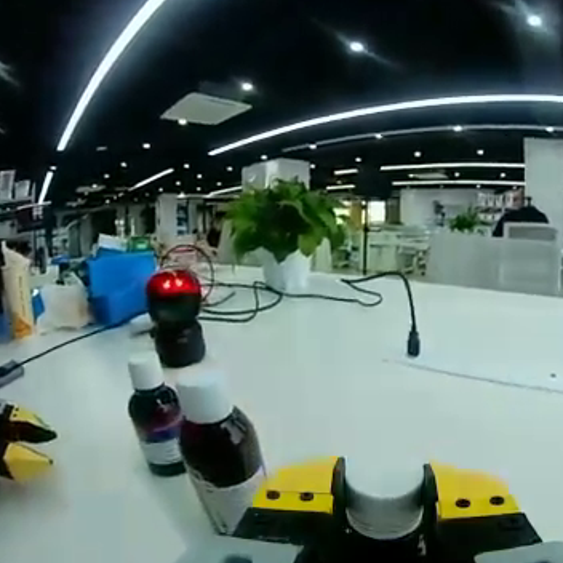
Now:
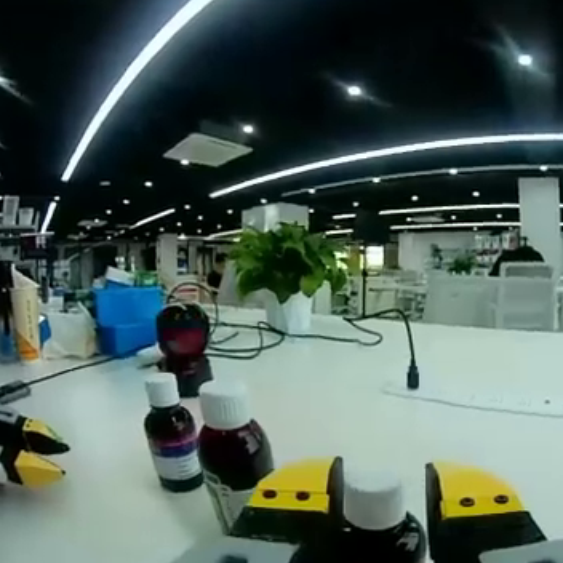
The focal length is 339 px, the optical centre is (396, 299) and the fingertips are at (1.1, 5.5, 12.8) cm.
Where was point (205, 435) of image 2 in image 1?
[185, 429]
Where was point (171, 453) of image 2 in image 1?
[157, 438]
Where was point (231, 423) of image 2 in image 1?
[211, 416]
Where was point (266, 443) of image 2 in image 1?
[252, 433]
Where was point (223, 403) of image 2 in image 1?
[202, 395]
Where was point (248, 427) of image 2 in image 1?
[231, 418]
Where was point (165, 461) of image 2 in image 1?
[150, 446]
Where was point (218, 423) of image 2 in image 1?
[198, 416]
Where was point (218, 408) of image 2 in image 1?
[197, 400]
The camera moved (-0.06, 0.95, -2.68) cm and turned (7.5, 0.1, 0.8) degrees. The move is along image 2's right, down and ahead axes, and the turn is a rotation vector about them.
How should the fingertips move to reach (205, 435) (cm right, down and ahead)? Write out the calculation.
Same point in image 1: (185, 429)
Lens distortion: significant, but it mostly cancels in the depth
Without the rotation = (185, 429) rotated by (-7.5, -0.1, -0.8) degrees = (173, 486)
Disparity in y = 486 - 435 = 51 px
Pixels from centre = 486 - 299 = 187 px
Depth = (focal length × move down - pixels from centre × move ahead) / disparity = (339 × 0.95 - 187 × (-2.68)) / 51 = (322.05 - (-501.16)) / 51 = 823.21 / 51 = 16.1 cm
Right of the camera ≈ -11.0 cm
Down from the camera ≈ 7.8 cm
From the fingertips = (right, down, depth) - fingertips = (-11.0, 7.8, 16.1) - (1.1, 5.5, 12.8) = (-12.1, 2.3, 3.3) cm
Between the fingers? no
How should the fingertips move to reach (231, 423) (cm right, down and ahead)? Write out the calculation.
Same point in image 1: (211, 416)
Lens distortion: significant, but it mostly cancels in the depth
Without the rotation = (211, 416) rotated by (-7.5, -0.1, -0.8) degrees = (202, 471)
Disparity in y = 471 - 423 = 48 px
Pixels from centre = 471 - 299 = 172 px
Depth = (focal length × move down - pixels from centre × move ahead) / disparity = (339 × 0.95 - 172 × (-2.68)) / 48 = (322.05 - (-460.96)) / 48 = 783.01 / 48 = 16.3 cm
Right of the camera ≈ -9.2 cm
Down from the camera ≈ 6.8 cm
From the fingertips = (right, down, depth) - fingertips = (-9.2, 6.8, 16.3) - (1.1, 5.5, 12.8) = (-10.3, 1.3, 3.5) cm
Between the fingers? no
